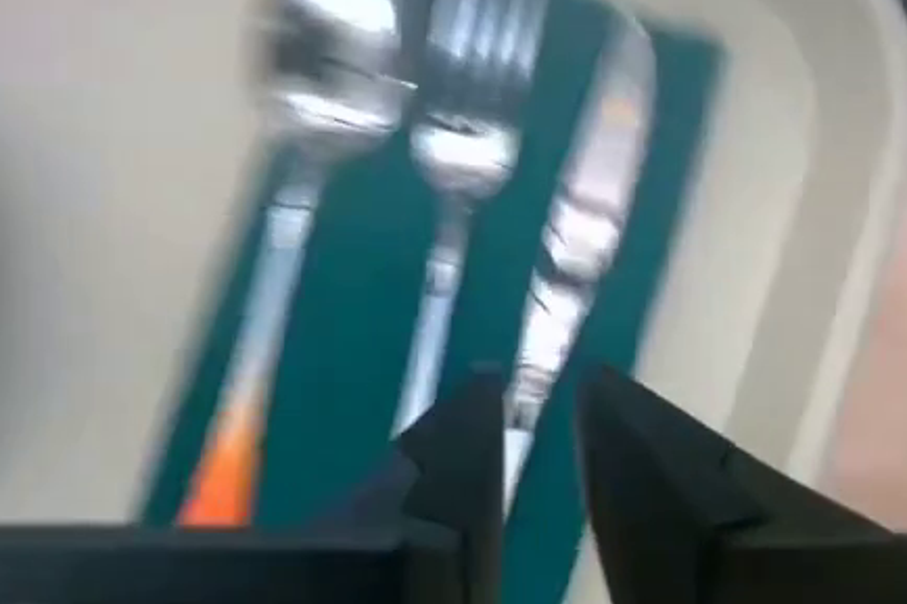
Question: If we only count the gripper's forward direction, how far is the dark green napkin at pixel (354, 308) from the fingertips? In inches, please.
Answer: 2.5 in

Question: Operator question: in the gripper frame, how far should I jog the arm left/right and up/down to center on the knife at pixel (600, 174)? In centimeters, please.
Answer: right 2.4 cm, then up 2.1 cm

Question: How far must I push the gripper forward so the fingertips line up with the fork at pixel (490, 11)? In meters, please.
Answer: 0.096 m

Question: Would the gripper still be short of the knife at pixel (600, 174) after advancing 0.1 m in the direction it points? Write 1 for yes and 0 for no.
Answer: 0

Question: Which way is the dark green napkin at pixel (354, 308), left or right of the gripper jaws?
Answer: left

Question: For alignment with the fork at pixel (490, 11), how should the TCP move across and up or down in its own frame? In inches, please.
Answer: left 0.2 in, then up 2.4 in

